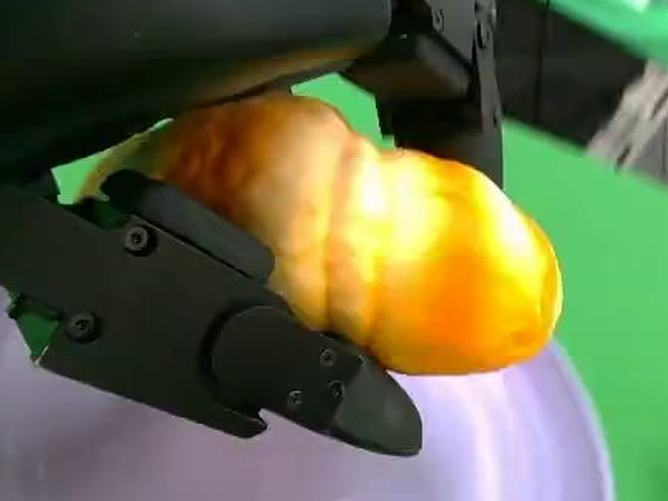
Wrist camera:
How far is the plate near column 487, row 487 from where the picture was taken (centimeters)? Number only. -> 20.4
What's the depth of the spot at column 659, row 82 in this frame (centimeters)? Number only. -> 87.4
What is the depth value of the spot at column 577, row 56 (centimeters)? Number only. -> 87.4
